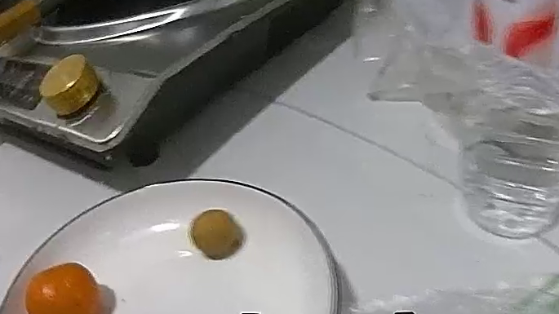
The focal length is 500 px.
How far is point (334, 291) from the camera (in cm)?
21.7
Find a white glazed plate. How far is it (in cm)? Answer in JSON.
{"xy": [324, 264], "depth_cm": 23.1}
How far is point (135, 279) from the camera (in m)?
0.26
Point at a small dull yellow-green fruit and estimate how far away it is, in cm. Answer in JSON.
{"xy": [215, 233], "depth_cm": 26.1}
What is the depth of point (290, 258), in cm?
25.3
